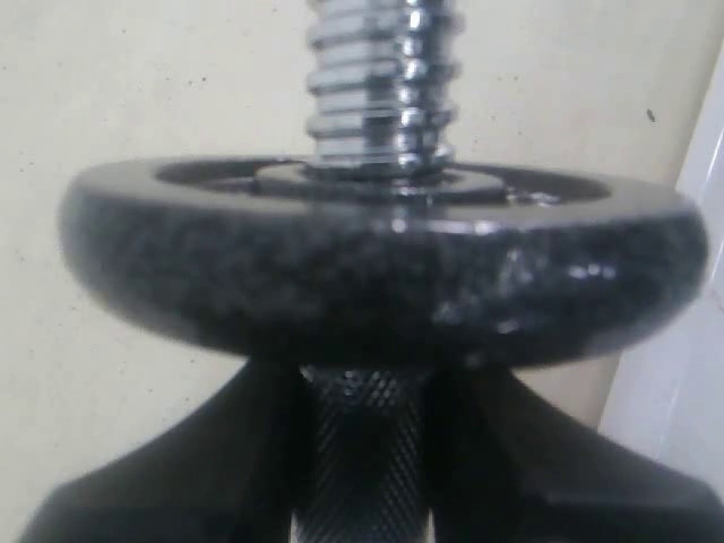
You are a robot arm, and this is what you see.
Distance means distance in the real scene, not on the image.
- the point at 350,454 → the point at 579,43 length: 166 mm.
- the point at 536,439 observed depth: 71 mm.
- estimated depth of the point at 375,85: 92 mm.
- farther target (the point at 579,43, the point at 333,458): The point at 579,43.
